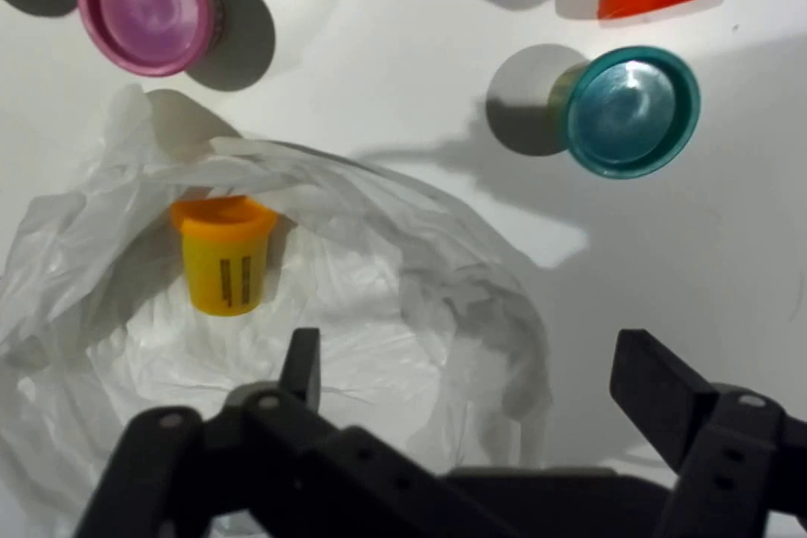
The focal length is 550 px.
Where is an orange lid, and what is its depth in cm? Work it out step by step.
Location: (215, 219)
Opposite edges: (173, 224), (276, 216)
Size in pixels = sqrt((276 - 173)^2 + (224 - 216)^2) = 103 px
Real size: about 4.7 cm
Distance from the camera = focal length * real size / size in pixels = 550 * 4.7 / 103 = 25.1 cm
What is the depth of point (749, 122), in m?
0.262
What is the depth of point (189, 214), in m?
0.253
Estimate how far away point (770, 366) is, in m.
0.313
